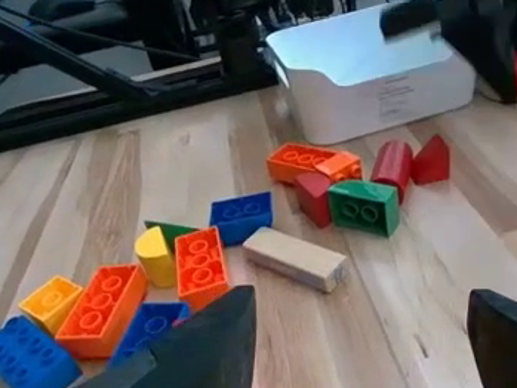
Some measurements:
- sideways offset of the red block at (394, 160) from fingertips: right: 1.8 inches
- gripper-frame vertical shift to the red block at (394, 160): down: 1.2 inches
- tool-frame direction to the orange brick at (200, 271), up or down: down
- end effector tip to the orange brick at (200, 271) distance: 8.9 inches
